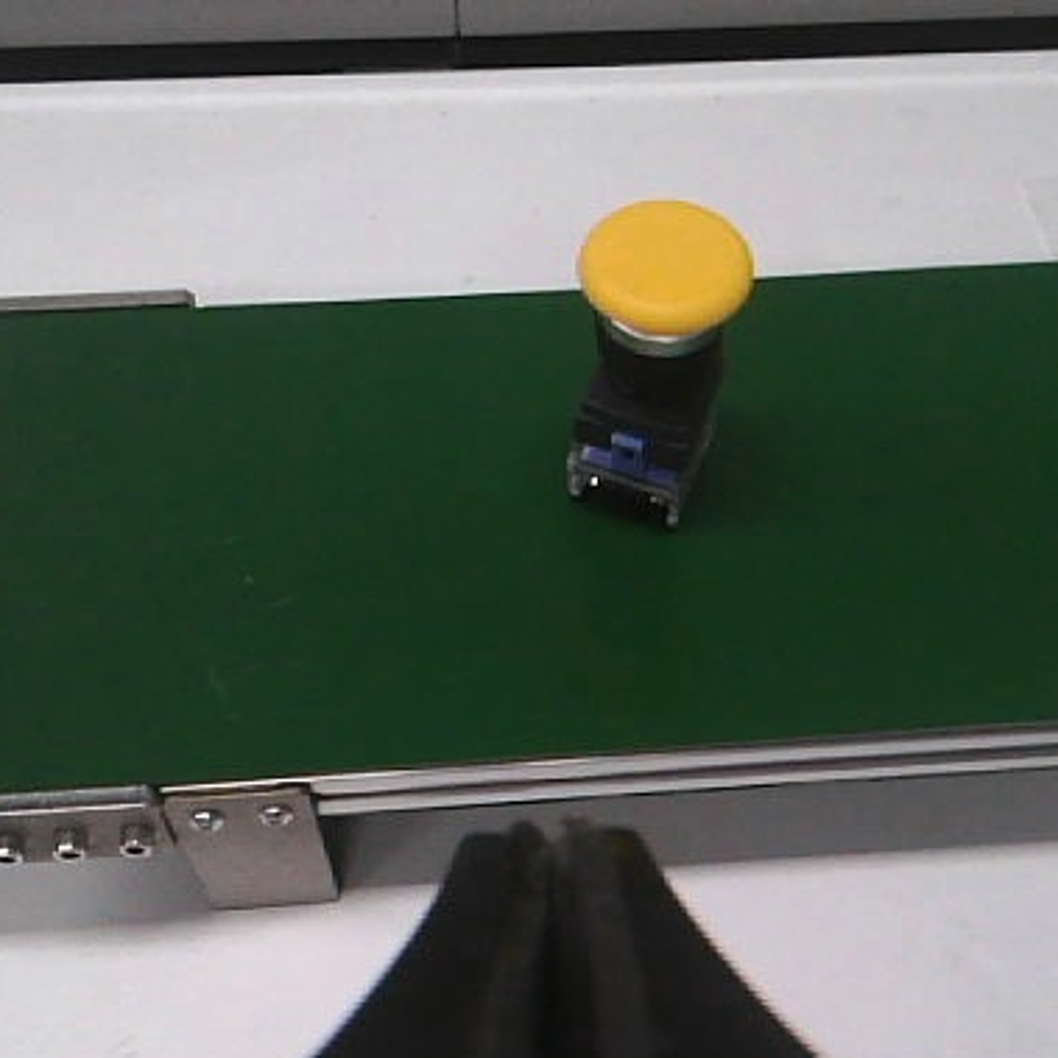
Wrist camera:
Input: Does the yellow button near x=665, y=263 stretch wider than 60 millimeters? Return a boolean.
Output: false
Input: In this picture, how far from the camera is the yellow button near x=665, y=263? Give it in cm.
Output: Roughly 28.9 centimeters.
